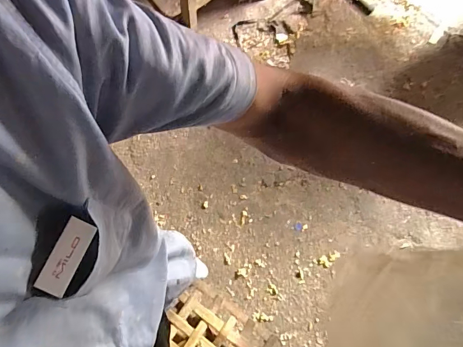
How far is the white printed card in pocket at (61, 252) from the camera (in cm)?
25.6
